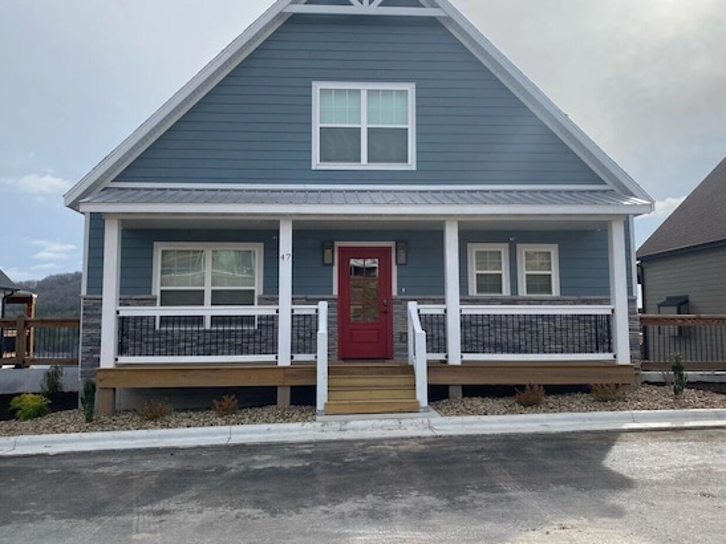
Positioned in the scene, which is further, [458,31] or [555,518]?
[458,31]

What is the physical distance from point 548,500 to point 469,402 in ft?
13.1

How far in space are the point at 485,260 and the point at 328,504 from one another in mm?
7069

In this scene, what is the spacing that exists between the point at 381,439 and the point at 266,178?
5425mm

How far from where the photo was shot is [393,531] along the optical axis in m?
4.71

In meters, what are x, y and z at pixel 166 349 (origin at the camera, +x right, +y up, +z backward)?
(-3.45, -1.36, -10.25)

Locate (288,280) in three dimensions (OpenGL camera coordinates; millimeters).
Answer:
(-1194, -135, -9364)

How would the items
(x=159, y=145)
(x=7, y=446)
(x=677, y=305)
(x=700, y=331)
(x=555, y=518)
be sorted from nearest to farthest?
(x=555, y=518) < (x=7, y=446) < (x=159, y=145) < (x=700, y=331) < (x=677, y=305)

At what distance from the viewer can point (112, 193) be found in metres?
9.98

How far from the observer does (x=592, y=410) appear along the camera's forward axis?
8955 mm

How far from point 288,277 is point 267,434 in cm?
250

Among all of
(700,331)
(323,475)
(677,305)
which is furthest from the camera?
(677,305)

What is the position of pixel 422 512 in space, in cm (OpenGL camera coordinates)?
(51, -207, -511)

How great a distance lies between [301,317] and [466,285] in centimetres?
327

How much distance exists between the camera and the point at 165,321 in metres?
10.5

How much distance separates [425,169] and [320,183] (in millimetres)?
2014

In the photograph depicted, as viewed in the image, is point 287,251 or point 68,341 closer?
point 287,251

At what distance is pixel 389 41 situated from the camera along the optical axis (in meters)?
11.2

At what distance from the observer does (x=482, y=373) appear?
9541mm

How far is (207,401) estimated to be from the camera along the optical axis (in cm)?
994

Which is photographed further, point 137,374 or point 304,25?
point 304,25

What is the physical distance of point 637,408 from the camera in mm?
9006

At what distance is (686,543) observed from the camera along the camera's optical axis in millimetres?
4412
